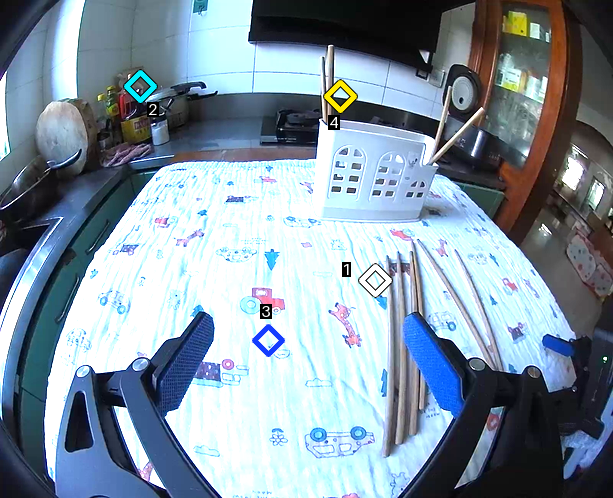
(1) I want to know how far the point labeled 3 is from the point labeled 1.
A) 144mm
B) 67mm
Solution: A) 144mm
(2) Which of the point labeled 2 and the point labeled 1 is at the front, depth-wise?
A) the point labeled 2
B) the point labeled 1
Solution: B) the point labeled 1
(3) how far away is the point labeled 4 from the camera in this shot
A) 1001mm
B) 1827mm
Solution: A) 1001mm
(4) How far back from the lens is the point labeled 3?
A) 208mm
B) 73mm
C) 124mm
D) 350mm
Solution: A) 208mm
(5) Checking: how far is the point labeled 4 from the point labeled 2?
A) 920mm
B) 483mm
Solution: A) 920mm
